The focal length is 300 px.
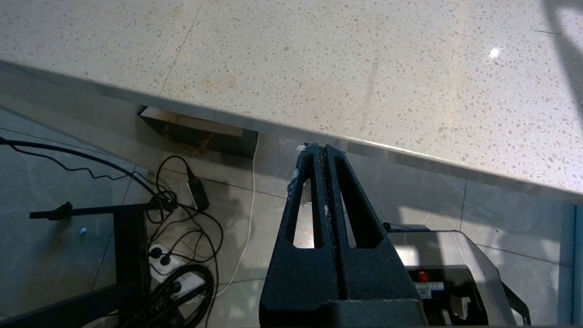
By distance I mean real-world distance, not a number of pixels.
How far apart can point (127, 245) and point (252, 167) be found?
48.2 cm

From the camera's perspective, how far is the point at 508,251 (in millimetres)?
983

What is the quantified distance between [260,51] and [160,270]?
0.968 metres

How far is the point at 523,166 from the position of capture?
10.10 inches

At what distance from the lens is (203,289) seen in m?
1.013

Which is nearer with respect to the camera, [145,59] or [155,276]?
[145,59]

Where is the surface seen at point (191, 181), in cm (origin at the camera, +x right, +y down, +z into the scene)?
(-35.7, 6.3, 107.3)

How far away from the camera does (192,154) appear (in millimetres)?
1115

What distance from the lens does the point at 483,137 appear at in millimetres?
261

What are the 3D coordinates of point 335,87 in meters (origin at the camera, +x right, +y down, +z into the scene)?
(0.040, -0.069, 0.270)

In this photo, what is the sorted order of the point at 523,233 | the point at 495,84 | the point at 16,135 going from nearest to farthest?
the point at 495,84 → the point at 523,233 → the point at 16,135

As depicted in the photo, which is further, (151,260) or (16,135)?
(16,135)

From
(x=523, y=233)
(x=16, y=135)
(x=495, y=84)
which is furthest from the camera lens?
(x=16, y=135)

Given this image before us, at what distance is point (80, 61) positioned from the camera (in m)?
0.276

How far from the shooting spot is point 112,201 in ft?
3.703

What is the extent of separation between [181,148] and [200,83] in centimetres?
90.4

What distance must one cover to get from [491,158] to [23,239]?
1.499 meters

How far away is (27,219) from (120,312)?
57.9 cm

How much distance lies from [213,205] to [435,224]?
2.556 feet

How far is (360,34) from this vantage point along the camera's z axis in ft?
0.926

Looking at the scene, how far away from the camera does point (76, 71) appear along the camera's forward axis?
274 millimetres

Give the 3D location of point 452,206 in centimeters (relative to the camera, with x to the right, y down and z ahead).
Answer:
(55.7, 14.8, 101.8)
